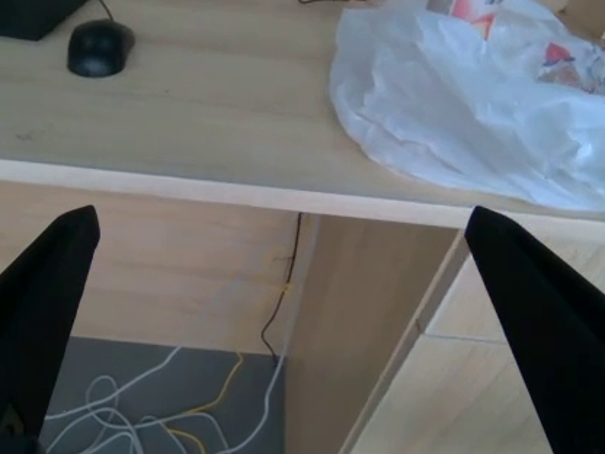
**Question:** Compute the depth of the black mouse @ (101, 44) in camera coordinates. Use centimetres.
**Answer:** 41.3

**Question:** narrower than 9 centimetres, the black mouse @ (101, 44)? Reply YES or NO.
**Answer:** YES.

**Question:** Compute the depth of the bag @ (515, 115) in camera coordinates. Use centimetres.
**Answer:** 27.0

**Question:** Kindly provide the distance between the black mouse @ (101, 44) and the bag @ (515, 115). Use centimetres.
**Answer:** 33.2

